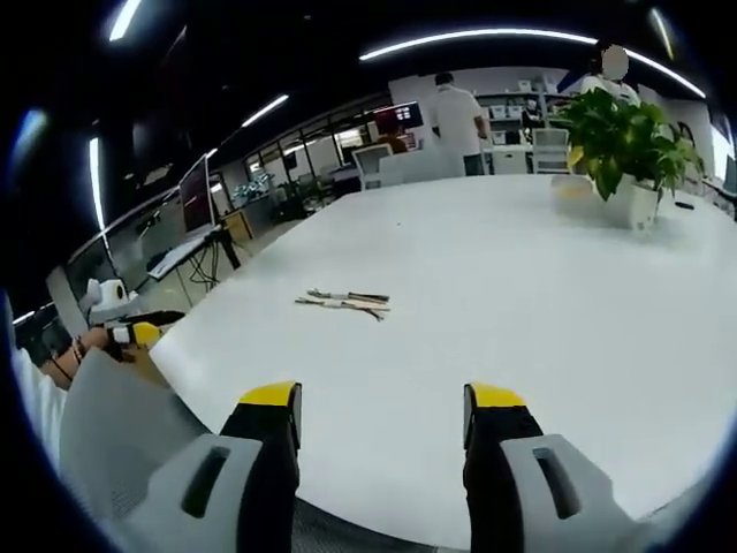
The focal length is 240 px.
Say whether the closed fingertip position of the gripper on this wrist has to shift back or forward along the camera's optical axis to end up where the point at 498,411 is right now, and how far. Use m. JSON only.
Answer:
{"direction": "back", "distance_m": 0.052}

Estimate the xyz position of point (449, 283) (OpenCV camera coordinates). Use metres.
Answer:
(0.105, 0.006, 0.346)

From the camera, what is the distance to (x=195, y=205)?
65.7 centimetres

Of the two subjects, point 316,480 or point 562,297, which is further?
point 562,297

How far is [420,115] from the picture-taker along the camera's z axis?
2.755 m

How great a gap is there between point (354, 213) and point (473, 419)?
84.6 centimetres

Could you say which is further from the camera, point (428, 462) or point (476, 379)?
point (476, 379)

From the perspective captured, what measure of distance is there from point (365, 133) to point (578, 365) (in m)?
5.795

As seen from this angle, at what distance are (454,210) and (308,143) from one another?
18.422 feet

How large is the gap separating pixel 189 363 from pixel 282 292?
0.804 ft

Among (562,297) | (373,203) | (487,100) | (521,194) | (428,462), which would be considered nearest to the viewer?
(428,462)

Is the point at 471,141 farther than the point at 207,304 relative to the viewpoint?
Yes

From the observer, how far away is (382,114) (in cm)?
286.1

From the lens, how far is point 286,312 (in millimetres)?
397

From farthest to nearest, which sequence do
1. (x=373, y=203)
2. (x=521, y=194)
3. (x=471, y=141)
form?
(x=471, y=141), (x=373, y=203), (x=521, y=194)

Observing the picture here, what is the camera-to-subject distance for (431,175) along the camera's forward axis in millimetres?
1115

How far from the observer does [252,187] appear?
493.0 centimetres

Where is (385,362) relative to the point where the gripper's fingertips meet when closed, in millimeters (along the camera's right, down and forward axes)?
(-4, 35, 127)

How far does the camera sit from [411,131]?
296.4 cm

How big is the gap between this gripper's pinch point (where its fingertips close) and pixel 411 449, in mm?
93

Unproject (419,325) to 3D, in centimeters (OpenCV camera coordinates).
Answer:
(5.1, 5.6, 29.1)

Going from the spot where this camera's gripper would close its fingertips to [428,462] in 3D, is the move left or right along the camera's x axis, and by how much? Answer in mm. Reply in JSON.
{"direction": "right", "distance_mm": 29}

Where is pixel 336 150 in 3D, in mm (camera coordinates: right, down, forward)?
(-952, -2982, 4989)

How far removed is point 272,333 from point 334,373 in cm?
15.4

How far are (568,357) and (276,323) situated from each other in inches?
16.10

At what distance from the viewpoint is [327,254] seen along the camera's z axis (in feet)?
1.897

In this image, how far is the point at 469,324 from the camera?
0.883 ft
